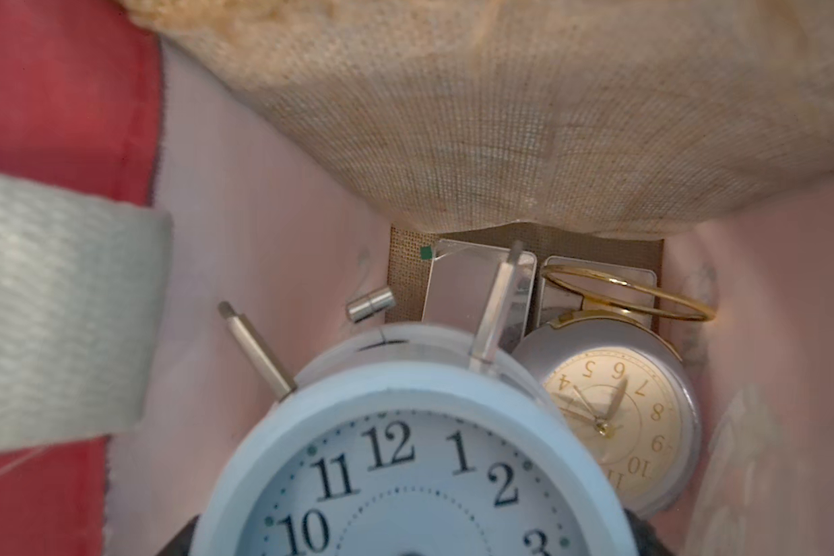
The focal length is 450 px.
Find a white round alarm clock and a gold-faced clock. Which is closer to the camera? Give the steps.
White round alarm clock: pixel (413, 548), depth ≈ 8.7 cm
Gold-faced clock: pixel (611, 373), depth ≈ 20.3 cm
Compare the depths: 8.7 < 20.3
Answer: white round alarm clock
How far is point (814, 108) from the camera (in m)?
0.090
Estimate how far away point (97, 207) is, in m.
0.074
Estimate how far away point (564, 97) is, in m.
0.098
